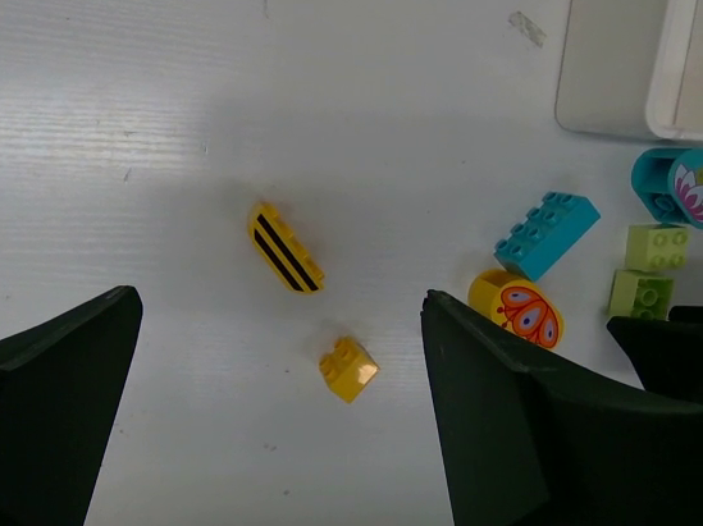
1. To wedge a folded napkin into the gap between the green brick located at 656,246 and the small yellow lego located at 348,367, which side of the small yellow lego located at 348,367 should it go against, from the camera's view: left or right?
right
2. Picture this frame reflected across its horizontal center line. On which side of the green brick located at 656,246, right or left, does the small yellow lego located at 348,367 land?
left
